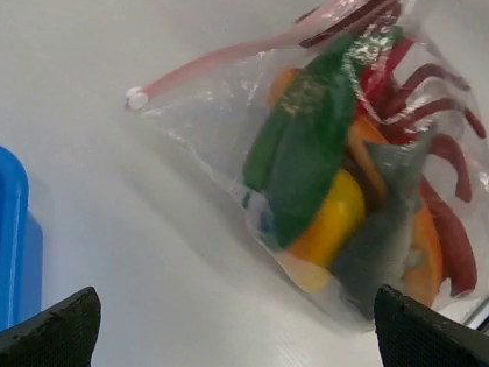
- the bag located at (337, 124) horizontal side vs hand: Right.
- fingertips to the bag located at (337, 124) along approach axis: 18.6 cm.
